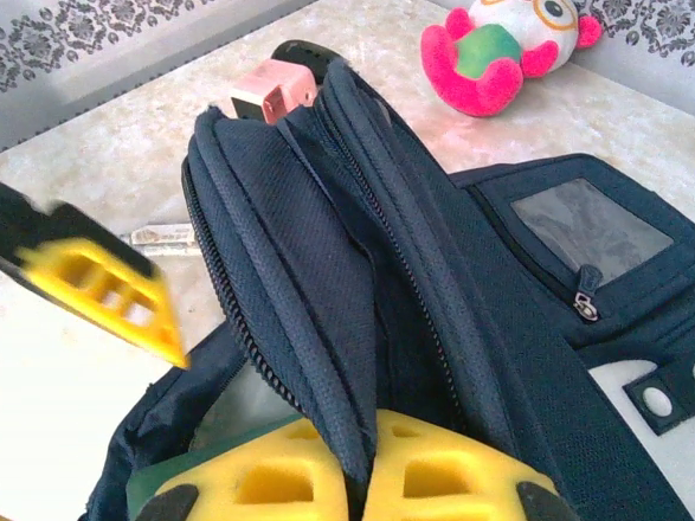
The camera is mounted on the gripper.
Camera distance of the point at (430,10)?
A) 21.2 centimeters B) 12.1 centimeters C) 65.7 centimeters D) 37.3 centimeters
C)
What's the distance to the point at (178,91) from the camera position?
A) 16.5 centimeters B) 8.6 centimeters C) 61.1 centimeters D) 31.7 centimeters
C)
Guess how far the point at (401,294) is from the lens.
A) 10.1 centimeters B) 6.8 centimeters
A)
How far off is the point at (197,372) from whoever took this picture?
A) 28.1 centimeters B) 60.5 centimeters C) 88.7 centimeters D) 41.2 centimeters
A)
